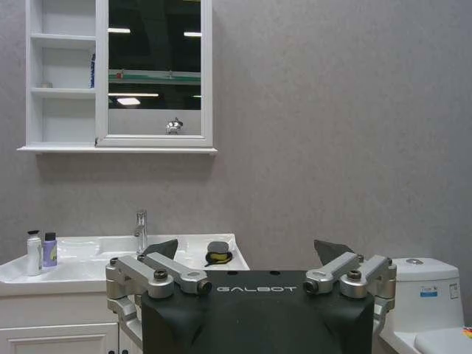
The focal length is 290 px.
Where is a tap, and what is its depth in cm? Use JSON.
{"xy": [141, 215], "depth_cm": 119.7}
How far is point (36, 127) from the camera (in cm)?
118.6
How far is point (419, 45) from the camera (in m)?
1.39
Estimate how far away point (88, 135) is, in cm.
125.1
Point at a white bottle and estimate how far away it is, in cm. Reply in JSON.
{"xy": [35, 245], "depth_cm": 93.8}
